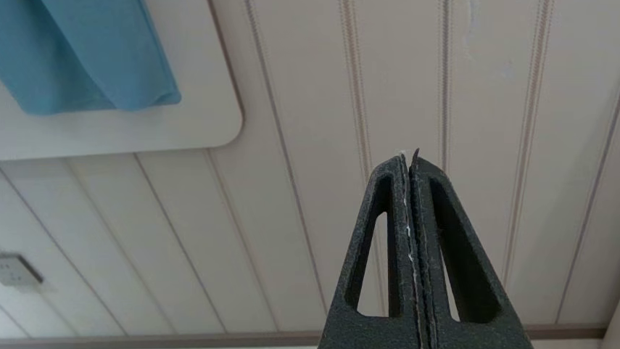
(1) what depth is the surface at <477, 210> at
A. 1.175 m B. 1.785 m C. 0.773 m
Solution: C.
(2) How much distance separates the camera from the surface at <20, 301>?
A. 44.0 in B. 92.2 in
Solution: A.
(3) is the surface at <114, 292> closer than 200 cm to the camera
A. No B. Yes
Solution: B.
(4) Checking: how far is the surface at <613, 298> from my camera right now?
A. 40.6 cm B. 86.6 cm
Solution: B.
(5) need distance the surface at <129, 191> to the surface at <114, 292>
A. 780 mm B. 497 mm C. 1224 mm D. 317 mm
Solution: D.
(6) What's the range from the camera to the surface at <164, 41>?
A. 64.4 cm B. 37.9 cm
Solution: A.
